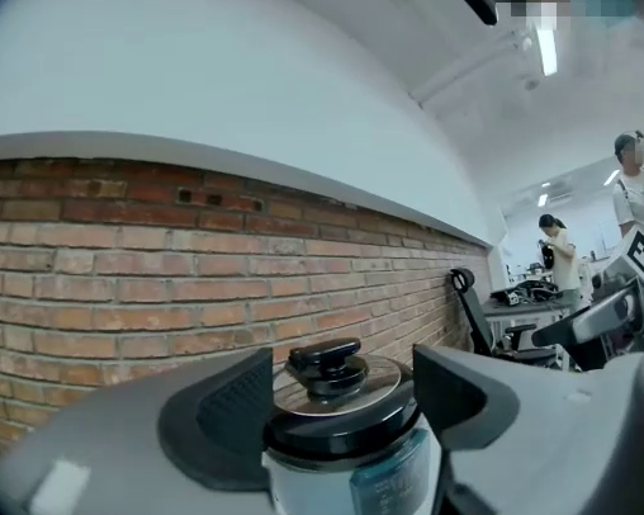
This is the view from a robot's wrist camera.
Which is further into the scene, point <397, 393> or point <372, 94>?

Point <372, 94>

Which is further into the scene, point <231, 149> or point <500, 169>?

Point <500, 169>

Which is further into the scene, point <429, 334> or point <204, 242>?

Point <429, 334>

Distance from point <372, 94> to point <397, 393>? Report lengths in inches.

49.5 inches

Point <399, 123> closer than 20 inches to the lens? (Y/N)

N

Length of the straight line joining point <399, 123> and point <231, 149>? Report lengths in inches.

40.9 inches

